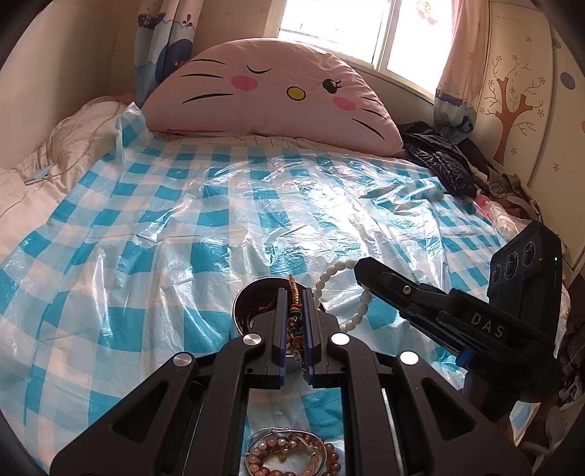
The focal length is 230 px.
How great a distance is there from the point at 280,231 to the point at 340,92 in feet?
2.330

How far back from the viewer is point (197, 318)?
0.223 meters

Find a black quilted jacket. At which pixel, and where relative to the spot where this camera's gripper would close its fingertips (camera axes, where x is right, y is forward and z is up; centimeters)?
(439,161), offset (66.7, 67.8, 37.9)

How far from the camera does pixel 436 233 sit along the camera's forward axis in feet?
1.426

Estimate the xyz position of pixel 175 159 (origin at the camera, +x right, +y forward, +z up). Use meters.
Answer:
(-0.337, 0.571, 0.232)

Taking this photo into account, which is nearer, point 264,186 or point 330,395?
point 330,395

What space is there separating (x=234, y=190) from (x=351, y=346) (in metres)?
0.468

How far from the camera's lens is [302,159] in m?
0.693

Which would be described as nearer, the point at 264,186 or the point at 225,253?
the point at 225,253

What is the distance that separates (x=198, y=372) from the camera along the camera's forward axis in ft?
0.216

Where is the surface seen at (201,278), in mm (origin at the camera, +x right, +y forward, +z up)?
(-113, 268, -50)

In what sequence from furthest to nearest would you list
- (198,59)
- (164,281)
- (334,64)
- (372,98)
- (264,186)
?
(372,98) → (334,64) → (198,59) → (264,186) → (164,281)

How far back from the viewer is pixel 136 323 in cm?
19.7

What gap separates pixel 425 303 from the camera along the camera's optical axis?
0.353 feet

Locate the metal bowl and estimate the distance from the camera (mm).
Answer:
(243,297), 226 mm

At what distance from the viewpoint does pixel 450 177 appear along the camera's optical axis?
750mm

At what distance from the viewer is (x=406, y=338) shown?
243 millimetres

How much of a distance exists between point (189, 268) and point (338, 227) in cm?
27.9

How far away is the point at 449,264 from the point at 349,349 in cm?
44.3
